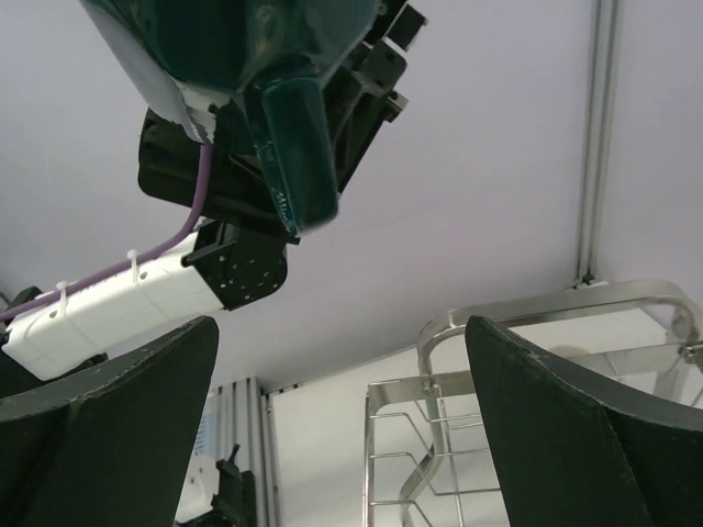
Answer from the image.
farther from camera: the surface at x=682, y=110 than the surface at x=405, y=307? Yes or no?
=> No.
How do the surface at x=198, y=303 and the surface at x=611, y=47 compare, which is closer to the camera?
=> The surface at x=198, y=303.
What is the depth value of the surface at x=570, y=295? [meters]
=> 0.302 metres.
